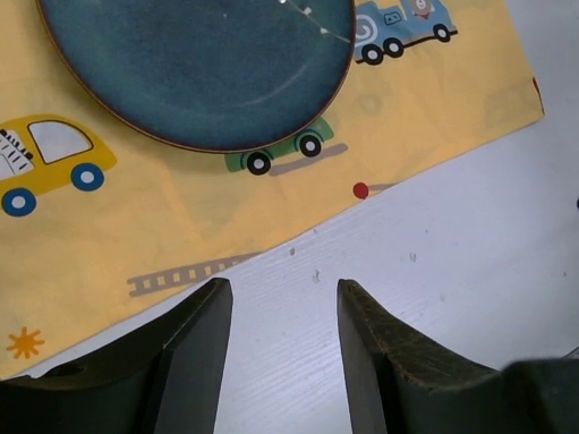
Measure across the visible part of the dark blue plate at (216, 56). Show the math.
Physical size ≈ 19.4 cm
Opposite edges: (62, 56), (350, 56)
Size in pixels = 350 - 62 = 288 px
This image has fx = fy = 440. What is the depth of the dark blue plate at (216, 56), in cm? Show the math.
Distance = focal length × physical size / size in pixels = 440 × 19.4 / 288 = 29.6 cm
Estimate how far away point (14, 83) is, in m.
0.276
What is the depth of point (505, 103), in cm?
41.7
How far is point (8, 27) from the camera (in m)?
0.276
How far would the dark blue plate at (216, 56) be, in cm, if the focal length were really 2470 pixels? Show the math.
Distance = focal length × physical size / size in pixels = 2470 × 19.4 / 288 = 166.4 cm
